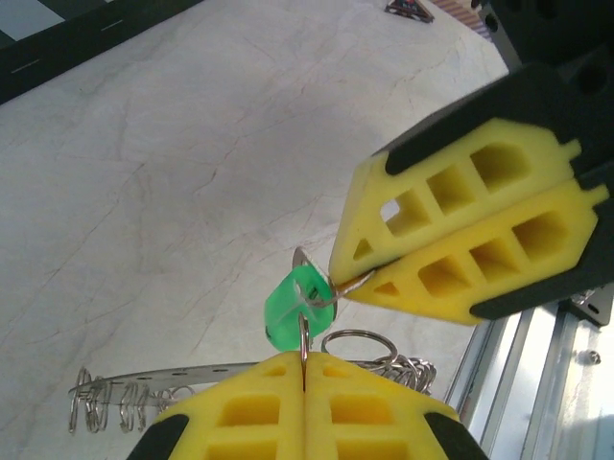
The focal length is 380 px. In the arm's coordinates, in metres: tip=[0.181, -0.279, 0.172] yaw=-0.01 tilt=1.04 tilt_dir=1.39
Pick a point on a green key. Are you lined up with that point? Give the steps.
Green key: at (289, 310)
Where the gripper would land if lowered straight down: (234, 426)
Error right in the picture ~ -0.002 m
Error up in the picture ~ 0.020 m
Picture right, in the arm's axes = (cos(yaw), sin(yaw)) = (cos(-0.01), sin(-0.01)) = (1.000, -0.010)
Picture up, in the arm's axes = (-sin(yaw), cos(yaw)) = (0.010, 1.000)
Move = error right * picture right + error up * picture up = -0.002 * (1.000, -0.010) + 0.020 * (0.010, 1.000) = (-0.002, 0.020) m
Goal = tip + move = (0.181, -0.279) + (-0.002, 0.020) = (0.179, -0.259) m
Distance to move = sqrt((-0.002)**2 + 0.020**2) = 0.02010 m
Lined up (within 0.02 m)? 0.02010 >= 0.02, so no
